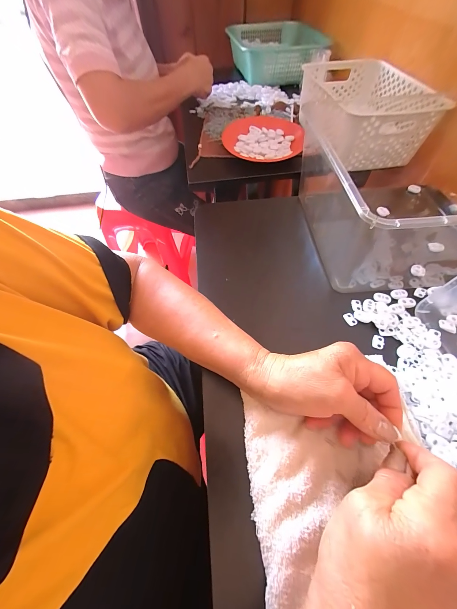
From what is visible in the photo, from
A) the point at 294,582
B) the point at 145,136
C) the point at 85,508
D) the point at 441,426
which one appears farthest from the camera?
the point at 145,136

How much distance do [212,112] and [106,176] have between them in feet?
1.206

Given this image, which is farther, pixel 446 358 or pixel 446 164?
pixel 446 164

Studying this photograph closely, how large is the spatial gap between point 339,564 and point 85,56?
2.409ft

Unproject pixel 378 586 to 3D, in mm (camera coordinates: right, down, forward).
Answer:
(81, 151, 127)

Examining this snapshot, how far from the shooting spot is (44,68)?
537 millimetres

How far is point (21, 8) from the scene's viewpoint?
1.512 ft

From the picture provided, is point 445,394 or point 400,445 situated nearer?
point 400,445

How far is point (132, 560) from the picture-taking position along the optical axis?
210mm

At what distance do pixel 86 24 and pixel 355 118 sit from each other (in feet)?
1.654

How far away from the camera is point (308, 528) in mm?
195

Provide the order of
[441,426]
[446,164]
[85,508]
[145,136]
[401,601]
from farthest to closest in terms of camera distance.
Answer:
[145,136] > [446,164] > [441,426] > [85,508] > [401,601]

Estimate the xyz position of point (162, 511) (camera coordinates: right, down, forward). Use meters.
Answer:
(-0.069, 0.215, 0.247)

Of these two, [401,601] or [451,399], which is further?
[451,399]

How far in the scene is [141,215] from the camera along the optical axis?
838 mm

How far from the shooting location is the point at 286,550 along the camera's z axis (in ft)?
0.613

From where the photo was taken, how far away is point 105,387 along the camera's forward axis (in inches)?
7.94

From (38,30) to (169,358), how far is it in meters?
0.714

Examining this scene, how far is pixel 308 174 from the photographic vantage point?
0.532 meters

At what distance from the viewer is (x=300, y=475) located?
0.713 feet

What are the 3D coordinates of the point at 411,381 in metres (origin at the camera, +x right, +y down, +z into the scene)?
(0.212, 0.089, 0.274)

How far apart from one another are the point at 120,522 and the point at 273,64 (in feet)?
3.650

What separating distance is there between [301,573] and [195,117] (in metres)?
0.899
